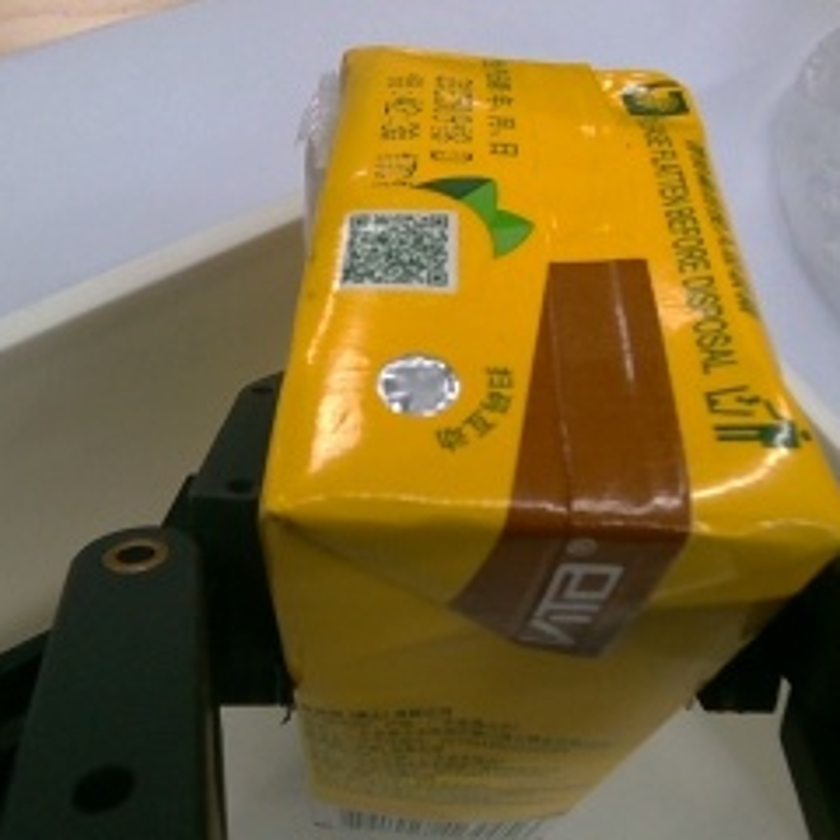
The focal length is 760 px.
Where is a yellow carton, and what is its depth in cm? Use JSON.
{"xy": [554, 505], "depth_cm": 5.9}
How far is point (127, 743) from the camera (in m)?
0.052
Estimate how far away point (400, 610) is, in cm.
6.8
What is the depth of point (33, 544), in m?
0.133
